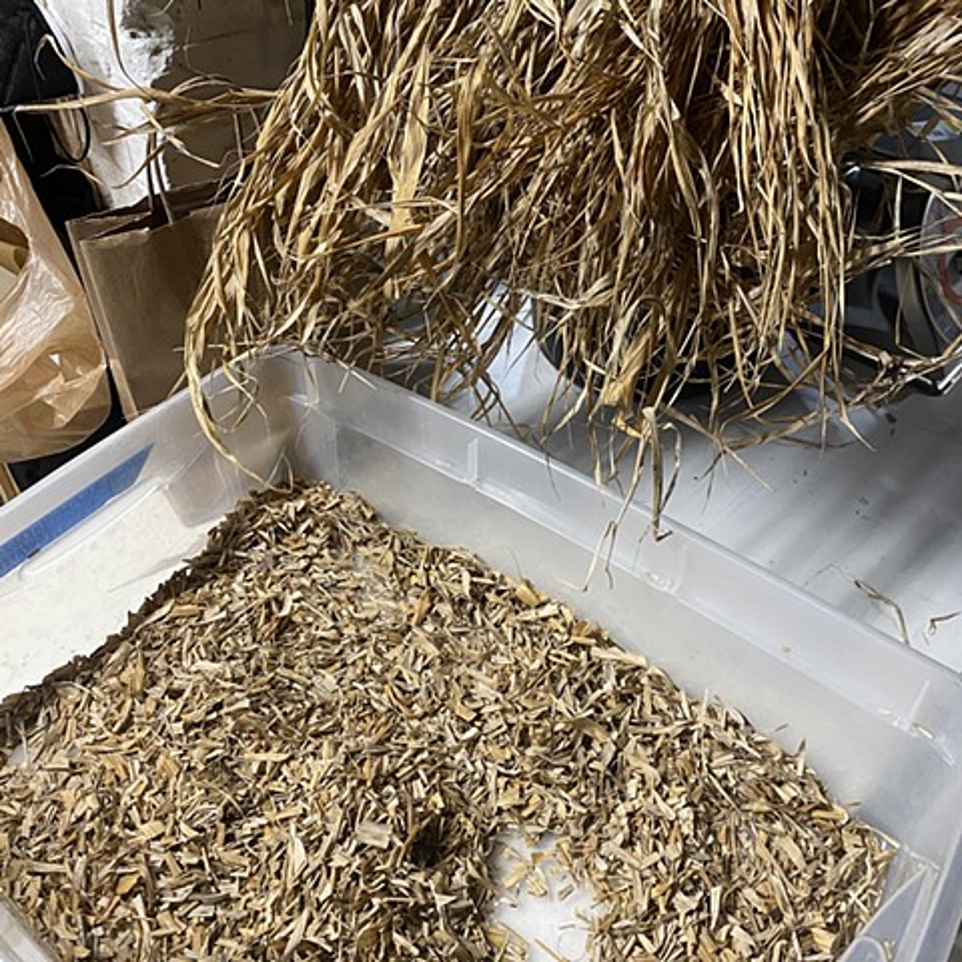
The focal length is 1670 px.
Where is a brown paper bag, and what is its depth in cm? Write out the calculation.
Location: (147, 287)
Opposite edges: (131, 417), (155, 201)
Size in the image = √((155 − 131)² + (417 − 201)²) = 217 px
Real size ≈ 22.0 cm
Depth = focal length × real size / size in the image = 1670 × 22.0 / 217 = 169.3 cm
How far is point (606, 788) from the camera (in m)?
1.603
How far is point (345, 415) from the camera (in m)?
1.817
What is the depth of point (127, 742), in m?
1.636
